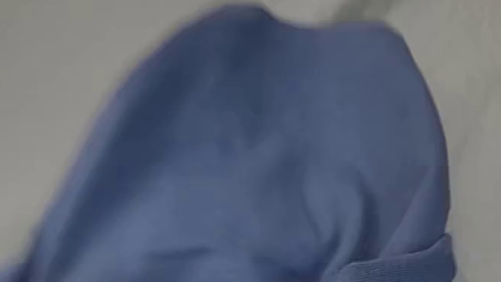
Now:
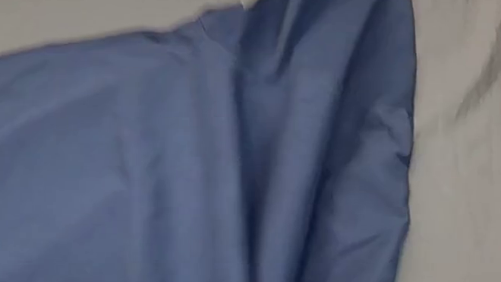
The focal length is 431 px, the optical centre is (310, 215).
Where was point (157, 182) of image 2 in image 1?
out of view
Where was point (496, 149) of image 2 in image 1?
out of view
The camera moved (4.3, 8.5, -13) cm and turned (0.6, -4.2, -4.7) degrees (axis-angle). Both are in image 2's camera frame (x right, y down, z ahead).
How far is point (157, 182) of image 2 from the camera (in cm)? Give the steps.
In image 1: out of view, so can't triangulate
Depth by eye: about 22.3 cm
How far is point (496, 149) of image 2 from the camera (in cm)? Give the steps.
In image 1: out of view, so can't triangulate
Depth by eye: about 24.8 cm
